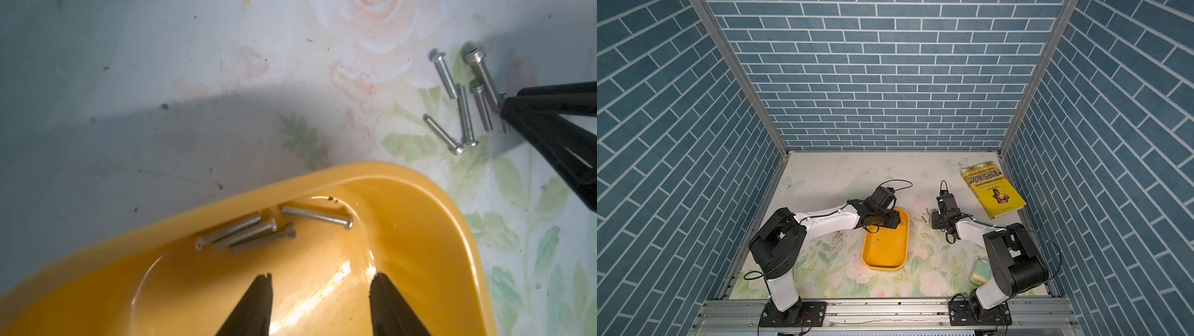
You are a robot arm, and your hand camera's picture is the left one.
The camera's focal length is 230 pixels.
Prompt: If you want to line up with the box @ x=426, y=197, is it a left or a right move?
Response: Right

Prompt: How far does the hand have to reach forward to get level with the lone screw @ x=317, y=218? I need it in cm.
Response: 4.0 centimetres

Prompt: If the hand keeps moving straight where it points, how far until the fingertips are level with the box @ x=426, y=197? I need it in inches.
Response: 0.5 inches

